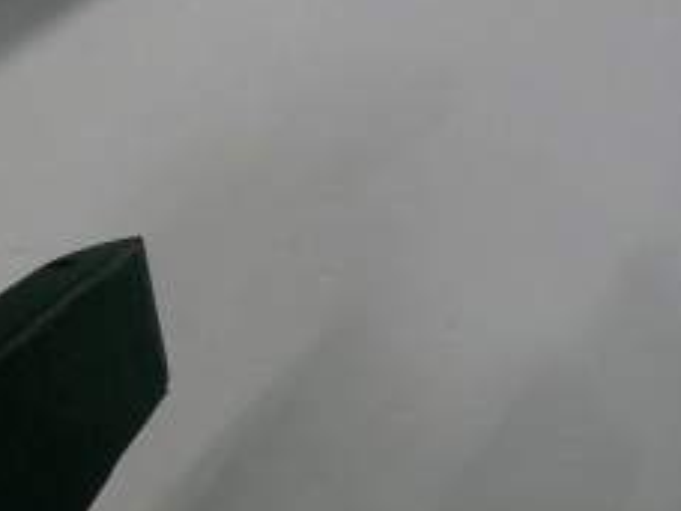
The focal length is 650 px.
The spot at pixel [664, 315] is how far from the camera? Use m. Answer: 0.120 m
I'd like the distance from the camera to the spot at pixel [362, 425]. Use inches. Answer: 4.7 in
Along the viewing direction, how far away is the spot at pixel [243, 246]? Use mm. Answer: 141 mm
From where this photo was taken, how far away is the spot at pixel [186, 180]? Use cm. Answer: 15.1 cm
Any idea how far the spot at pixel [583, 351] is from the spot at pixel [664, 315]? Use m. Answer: 0.018 m
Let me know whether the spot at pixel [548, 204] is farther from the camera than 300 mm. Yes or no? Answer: no
